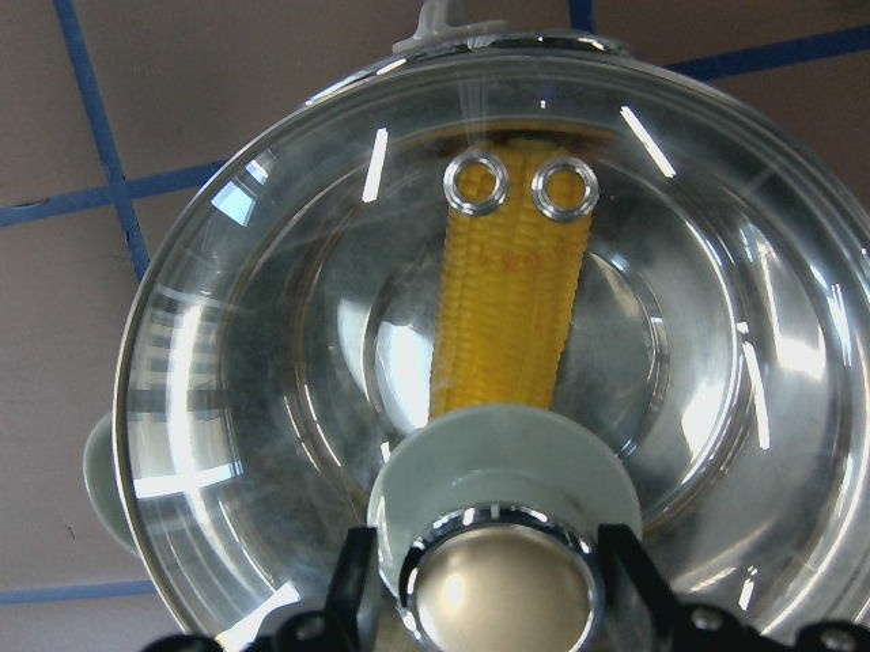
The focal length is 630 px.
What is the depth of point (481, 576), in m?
0.129
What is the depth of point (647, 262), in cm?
24.8
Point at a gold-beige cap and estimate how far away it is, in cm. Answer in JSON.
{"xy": [506, 590], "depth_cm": 12.8}
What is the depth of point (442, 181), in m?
0.213
